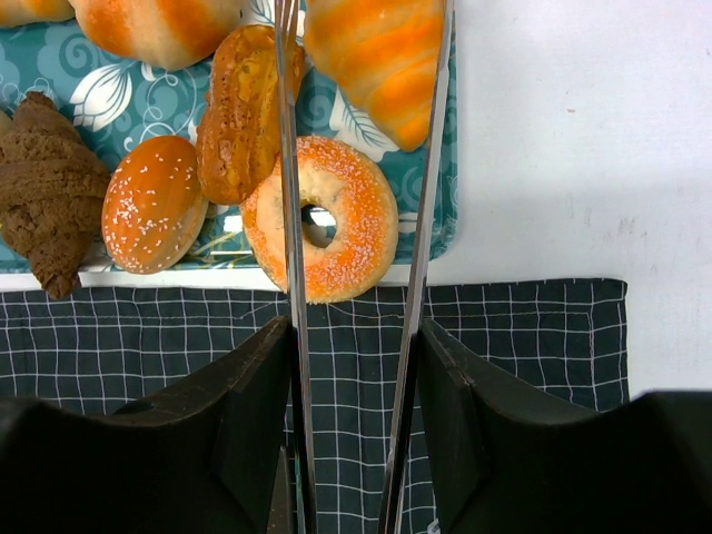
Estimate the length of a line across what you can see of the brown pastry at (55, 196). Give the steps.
Real size ≈ 11.6 cm
Opposite edges: (55, 107), (55, 298)
Size in pixels = 298 - 107 = 191 px
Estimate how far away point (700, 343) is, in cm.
25.6
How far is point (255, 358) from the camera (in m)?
0.10
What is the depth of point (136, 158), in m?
0.24
